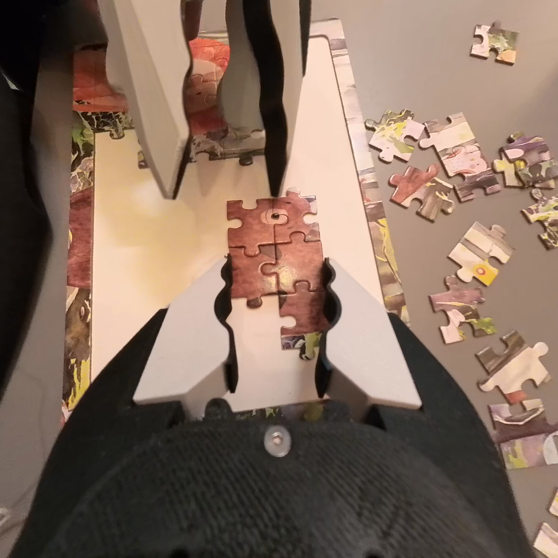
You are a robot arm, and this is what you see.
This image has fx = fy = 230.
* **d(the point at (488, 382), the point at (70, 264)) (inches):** 10.8
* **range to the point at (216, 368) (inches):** 2.7
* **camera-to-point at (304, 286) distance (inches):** 6.0
